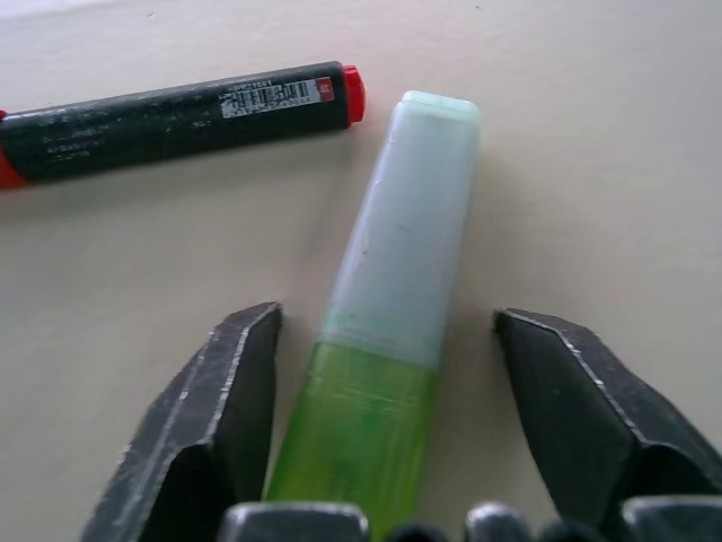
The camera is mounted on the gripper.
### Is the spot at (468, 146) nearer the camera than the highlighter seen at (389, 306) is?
No

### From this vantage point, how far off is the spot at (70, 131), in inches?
The spot at (70, 131) sits about 4.5 in away.

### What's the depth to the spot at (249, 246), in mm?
It's roughly 113 mm from the lens.

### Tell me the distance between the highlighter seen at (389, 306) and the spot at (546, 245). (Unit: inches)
1.9 in or so.

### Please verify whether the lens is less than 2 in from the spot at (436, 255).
No

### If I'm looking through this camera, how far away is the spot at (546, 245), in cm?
It's about 11.4 cm away.

